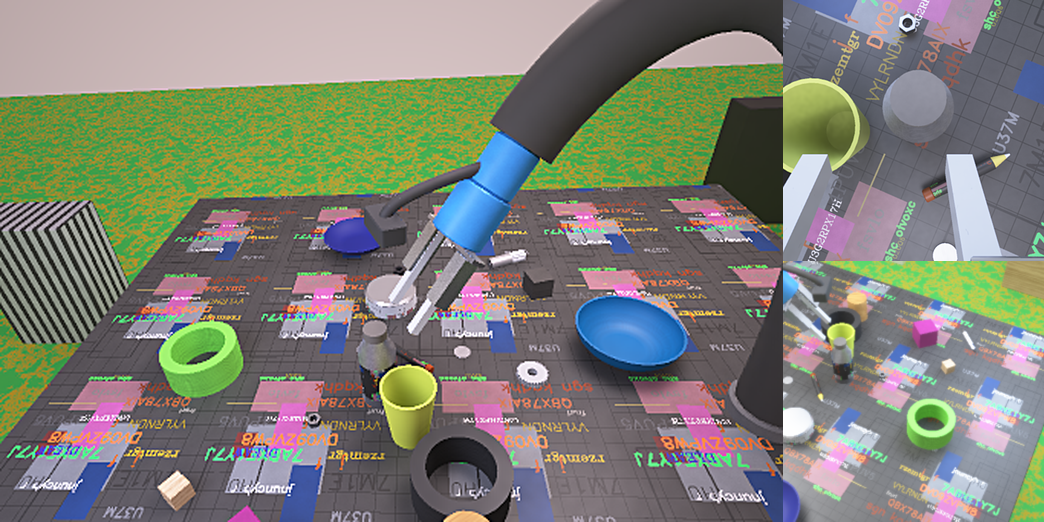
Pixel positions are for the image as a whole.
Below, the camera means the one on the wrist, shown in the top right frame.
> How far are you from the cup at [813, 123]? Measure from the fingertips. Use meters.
Around 0.139 m to the cup at [813, 123].
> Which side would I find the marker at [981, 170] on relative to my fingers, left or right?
Right, I think.
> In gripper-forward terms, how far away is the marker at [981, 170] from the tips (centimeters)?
Around 8.7 cm forward.
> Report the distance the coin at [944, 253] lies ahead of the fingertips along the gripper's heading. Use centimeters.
4.6 cm more.
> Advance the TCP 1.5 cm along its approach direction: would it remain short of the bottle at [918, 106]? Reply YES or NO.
YES
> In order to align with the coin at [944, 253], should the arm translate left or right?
Right, as far as I can tell.
